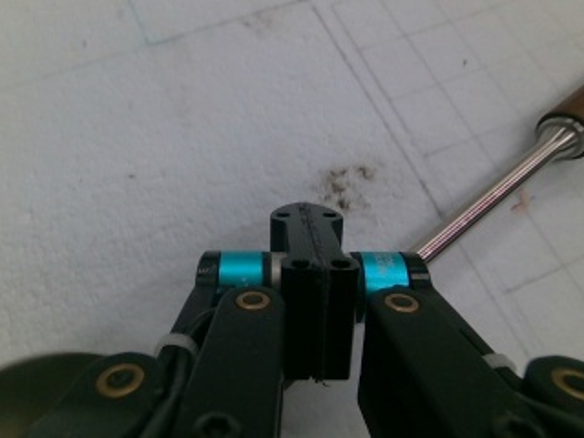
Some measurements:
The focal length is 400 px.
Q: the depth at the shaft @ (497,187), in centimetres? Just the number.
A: 12.3
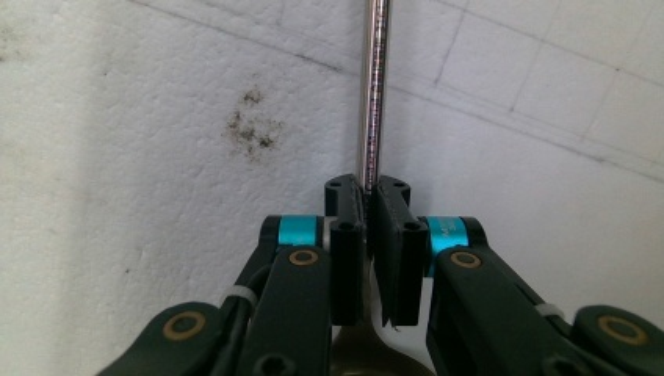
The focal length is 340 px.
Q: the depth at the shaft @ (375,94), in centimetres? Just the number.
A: 9.0
